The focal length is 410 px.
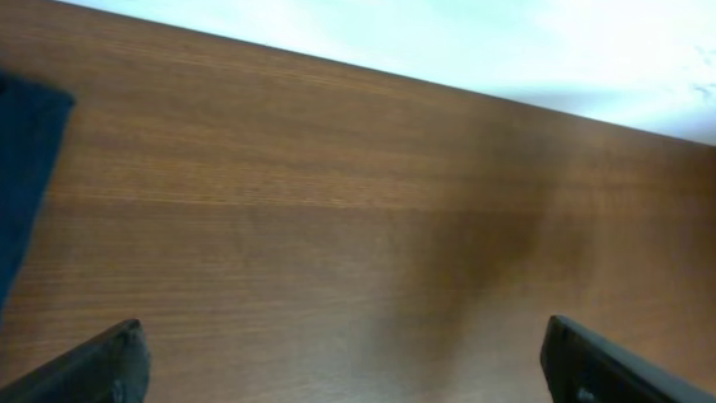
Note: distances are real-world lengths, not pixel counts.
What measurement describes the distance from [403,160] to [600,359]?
1.235ft

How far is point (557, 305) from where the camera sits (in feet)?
1.780

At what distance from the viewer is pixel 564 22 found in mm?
360

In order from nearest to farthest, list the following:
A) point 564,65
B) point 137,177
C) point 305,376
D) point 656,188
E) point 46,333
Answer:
point 46,333
point 137,177
point 305,376
point 564,65
point 656,188

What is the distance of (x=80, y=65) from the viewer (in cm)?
30.2

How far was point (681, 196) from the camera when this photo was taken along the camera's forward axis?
0.764 m

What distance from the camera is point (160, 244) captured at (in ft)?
1.033

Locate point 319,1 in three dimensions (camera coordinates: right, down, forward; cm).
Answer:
(-3.0, -15.4, 31.5)

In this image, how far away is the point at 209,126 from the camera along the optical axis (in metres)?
0.345

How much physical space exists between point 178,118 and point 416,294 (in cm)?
28.2

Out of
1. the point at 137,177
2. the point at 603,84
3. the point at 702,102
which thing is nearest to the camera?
the point at 137,177

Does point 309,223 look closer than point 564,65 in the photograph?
Yes

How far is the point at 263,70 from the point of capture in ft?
1.237

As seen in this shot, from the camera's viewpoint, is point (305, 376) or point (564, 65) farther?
point (564, 65)

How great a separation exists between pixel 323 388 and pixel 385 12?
0.325 metres

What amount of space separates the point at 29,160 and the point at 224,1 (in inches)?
6.90

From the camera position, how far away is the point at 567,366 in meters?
0.087

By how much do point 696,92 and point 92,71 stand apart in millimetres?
688

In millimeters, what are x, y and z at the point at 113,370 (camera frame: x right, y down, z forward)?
(-49, 34, 82)

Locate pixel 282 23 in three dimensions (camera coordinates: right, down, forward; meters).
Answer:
(-0.063, -0.150, 0.343)

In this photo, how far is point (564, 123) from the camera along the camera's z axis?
605mm

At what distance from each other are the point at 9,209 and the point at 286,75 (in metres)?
0.239

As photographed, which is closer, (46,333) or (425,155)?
(46,333)
